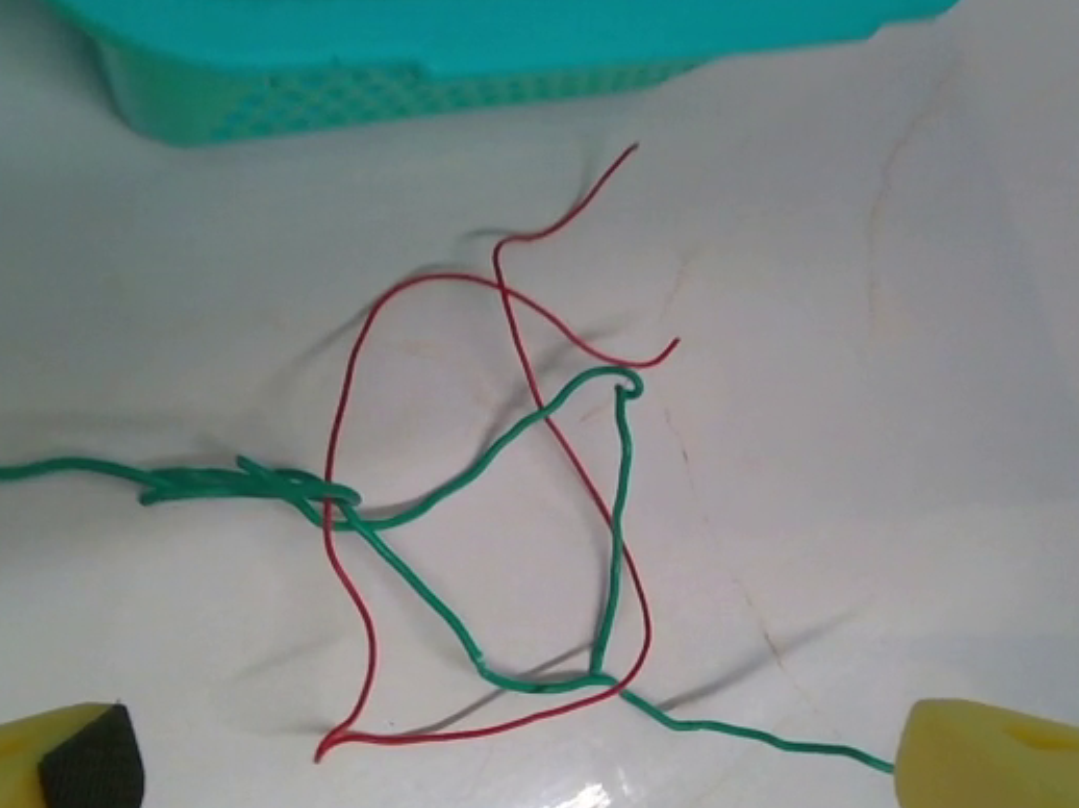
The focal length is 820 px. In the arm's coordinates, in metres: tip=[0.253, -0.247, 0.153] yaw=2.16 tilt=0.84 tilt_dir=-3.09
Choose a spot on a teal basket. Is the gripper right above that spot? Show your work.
Teal basket: pixel (226, 38)
Spot straight below the gripper: (255, 688)
Offset right in the image ~ -0.034 m
Offset up in the image ~ 0.102 m
Image right, in the arm's axes = (cos(yaw), sin(yaw)) = (cos(2.16), sin(2.16)) = (-0.556, 0.831)
Image up, in the arm's axes = (-sin(yaw), cos(yaw)) = (-0.831, -0.556)
Move = offset right * image right + offset up * image up = -0.034 * (-0.556, 0.831) + 0.102 * (-0.831, -0.556) = (-0.066, -0.085) m
New position = tip + move = (0.253, -0.247) + (-0.066, -0.085) = (0.187, -0.332) m
Length of the move = sqrt((-0.066)**2 + (-0.085)**2) = 0.108 m
Lined up (within 0.02 m)? 0.108 >= 0.02, so no
